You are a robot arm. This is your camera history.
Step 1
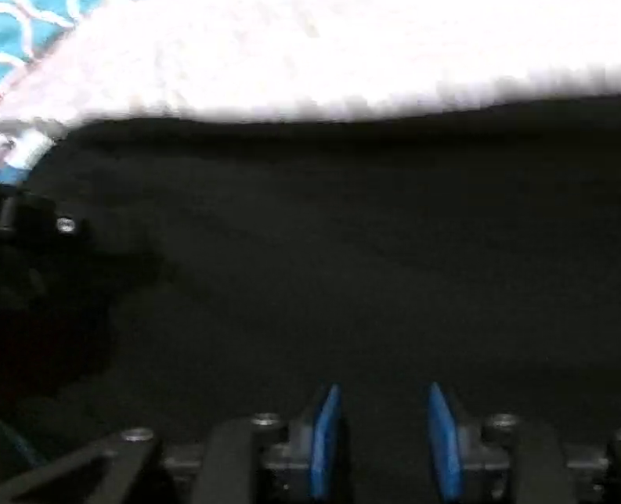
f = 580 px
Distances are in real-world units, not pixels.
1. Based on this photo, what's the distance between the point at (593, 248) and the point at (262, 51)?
27.3 cm
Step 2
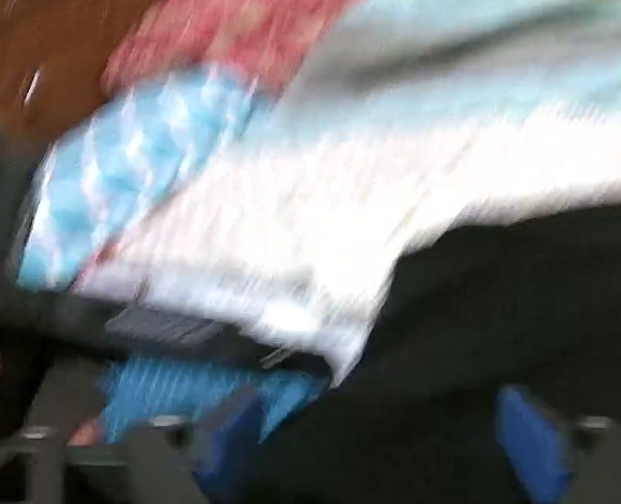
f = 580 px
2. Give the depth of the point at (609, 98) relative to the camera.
45.6 cm
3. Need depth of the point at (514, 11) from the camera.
65.5 cm
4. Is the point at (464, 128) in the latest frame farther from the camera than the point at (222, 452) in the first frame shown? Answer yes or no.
Yes
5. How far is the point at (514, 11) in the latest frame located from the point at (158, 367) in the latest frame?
64.0 cm
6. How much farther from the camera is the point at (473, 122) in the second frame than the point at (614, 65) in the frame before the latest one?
29.6 cm
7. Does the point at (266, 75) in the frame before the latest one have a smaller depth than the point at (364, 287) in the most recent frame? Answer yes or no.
Yes
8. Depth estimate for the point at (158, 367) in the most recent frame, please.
21.6 cm
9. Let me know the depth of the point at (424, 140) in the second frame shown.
55.5 cm
